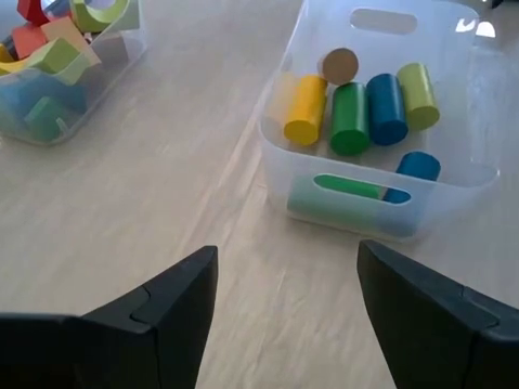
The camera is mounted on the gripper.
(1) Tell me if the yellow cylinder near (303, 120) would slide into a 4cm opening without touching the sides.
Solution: yes
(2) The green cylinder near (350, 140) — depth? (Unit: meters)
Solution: 0.278m
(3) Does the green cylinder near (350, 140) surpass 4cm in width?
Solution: no
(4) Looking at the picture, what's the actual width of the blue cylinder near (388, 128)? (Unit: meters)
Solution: 0.026m
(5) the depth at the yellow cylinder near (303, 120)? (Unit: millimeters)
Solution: 283mm
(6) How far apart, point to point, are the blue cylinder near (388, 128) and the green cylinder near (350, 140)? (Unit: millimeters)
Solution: 35mm
